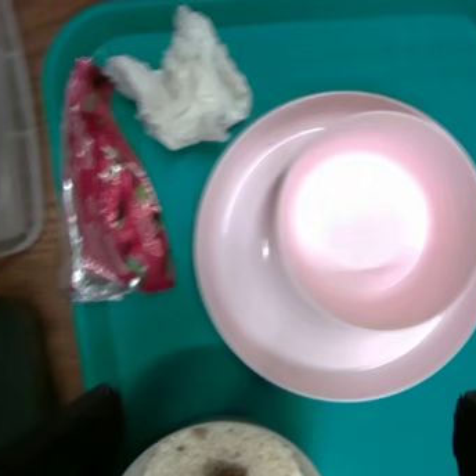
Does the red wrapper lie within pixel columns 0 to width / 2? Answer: yes
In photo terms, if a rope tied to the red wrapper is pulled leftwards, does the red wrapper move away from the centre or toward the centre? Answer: away from the centre
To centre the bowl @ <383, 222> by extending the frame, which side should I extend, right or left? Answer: right
